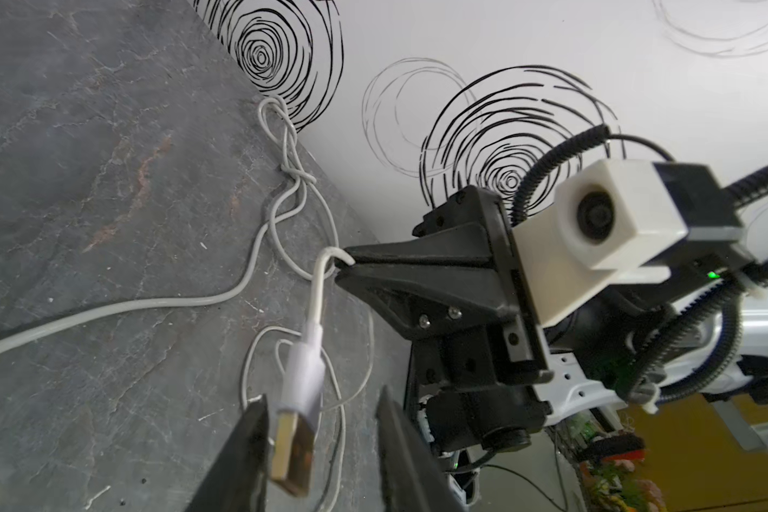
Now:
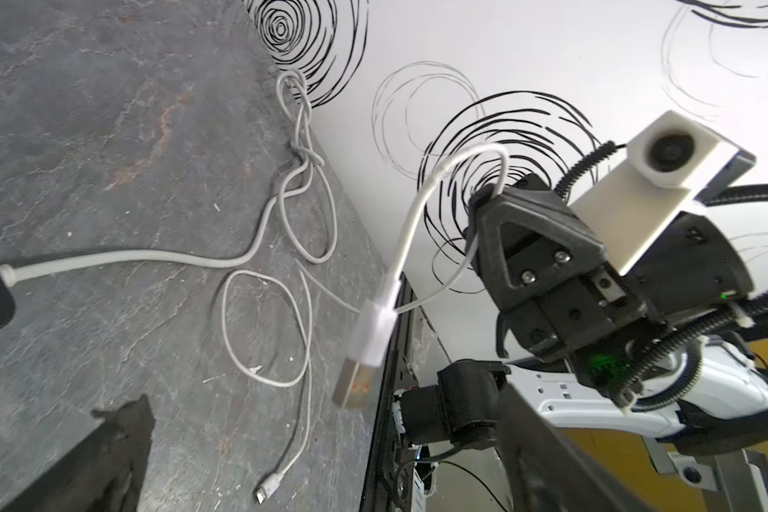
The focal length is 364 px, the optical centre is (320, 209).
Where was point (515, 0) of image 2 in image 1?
out of view
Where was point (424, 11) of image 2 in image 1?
[395, 10]
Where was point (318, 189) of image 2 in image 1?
[315, 206]
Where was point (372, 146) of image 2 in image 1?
[369, 152]
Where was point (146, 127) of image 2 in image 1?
[124, 183]
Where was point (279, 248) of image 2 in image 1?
[275, 273]
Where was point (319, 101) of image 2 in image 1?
[309, 119]
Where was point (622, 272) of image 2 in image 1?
moved
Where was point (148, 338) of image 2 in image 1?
[137, 386]
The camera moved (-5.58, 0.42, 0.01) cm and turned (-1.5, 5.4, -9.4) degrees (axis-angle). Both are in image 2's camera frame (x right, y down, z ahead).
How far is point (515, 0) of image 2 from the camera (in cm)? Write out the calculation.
Match in image 1: out of view, so can't triangulate
Depth ~ 56.7 cm
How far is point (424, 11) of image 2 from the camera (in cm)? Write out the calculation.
Match in image 1: (395, 10)
Lens distortion: small, but non-square pixels can throw off triangulation
Depth ~ 60.7 cm
